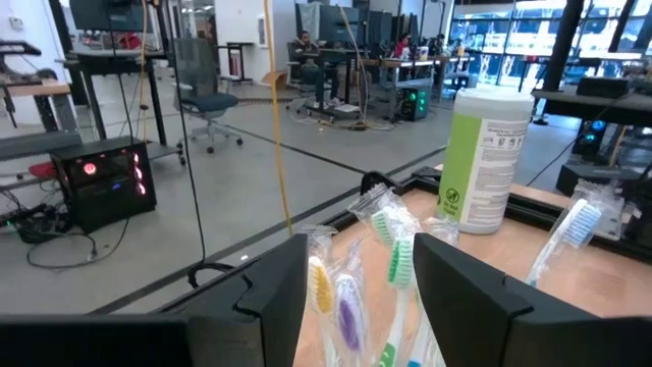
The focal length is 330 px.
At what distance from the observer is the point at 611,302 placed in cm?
38.9

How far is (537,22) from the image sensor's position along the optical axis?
4.303 m

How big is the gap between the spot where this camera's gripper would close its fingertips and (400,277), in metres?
0.090

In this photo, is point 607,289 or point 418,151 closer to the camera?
point 607,289

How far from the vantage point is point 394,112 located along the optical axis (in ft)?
15.360

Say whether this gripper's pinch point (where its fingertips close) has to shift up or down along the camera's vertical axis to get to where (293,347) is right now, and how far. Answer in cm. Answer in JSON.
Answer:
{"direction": "down", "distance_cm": 2.3}

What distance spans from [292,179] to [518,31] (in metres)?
3.931

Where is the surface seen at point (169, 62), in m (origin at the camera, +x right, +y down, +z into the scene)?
(-1.313, -1.022, 2.701)

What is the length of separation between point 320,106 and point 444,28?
2271 mm

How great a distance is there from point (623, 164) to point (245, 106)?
4.784 metres

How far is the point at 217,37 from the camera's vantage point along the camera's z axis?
5642 millimetres

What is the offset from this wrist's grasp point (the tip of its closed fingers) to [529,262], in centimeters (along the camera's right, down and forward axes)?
(27.0, 8.7, 34.7)

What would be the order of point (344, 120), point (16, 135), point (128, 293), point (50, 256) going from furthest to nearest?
point (344, 120)
point (16, 135)
point (50, 256)
point (128, 293)

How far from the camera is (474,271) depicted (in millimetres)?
75

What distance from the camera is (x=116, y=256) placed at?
1.757 m

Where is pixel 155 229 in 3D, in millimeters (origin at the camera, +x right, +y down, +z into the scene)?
(-1063, 265, 2012)

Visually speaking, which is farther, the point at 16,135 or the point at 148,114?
the point at 148,114

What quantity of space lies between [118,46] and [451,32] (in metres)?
4.486

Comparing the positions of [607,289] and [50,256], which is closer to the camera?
[607,289]

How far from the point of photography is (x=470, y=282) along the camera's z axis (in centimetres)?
7.1

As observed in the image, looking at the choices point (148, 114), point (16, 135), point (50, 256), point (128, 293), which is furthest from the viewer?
point (148, 114)

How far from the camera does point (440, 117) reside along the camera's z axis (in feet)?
16.463

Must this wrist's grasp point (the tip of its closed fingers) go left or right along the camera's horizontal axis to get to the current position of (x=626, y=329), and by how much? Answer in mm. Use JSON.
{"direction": "right", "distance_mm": 24}

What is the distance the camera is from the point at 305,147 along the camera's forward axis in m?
3.616

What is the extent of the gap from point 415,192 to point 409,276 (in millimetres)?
486

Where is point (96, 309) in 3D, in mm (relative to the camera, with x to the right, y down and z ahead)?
(-1009, 532, 1415)

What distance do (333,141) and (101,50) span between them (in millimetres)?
2306
